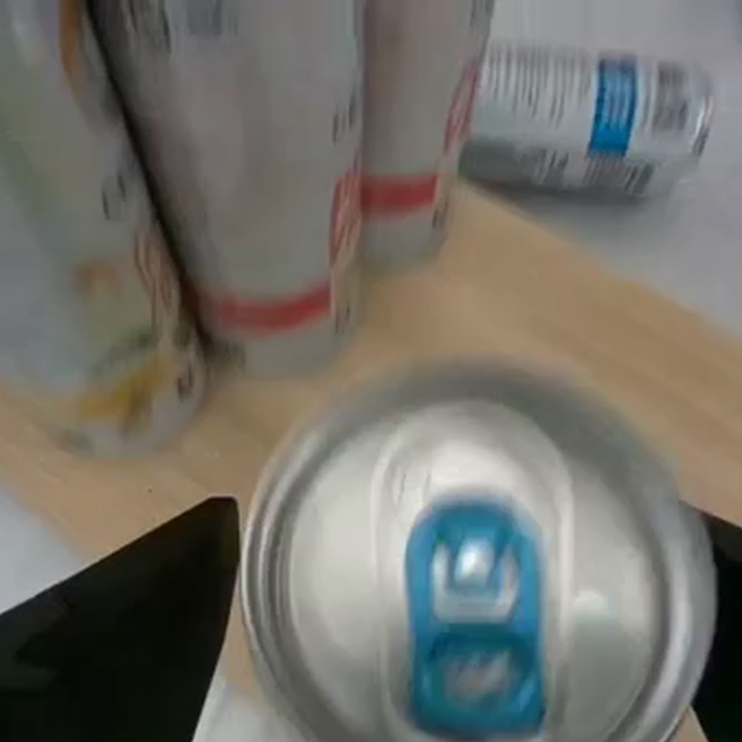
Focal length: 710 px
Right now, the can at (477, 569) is 4 cm from the gripper tips.
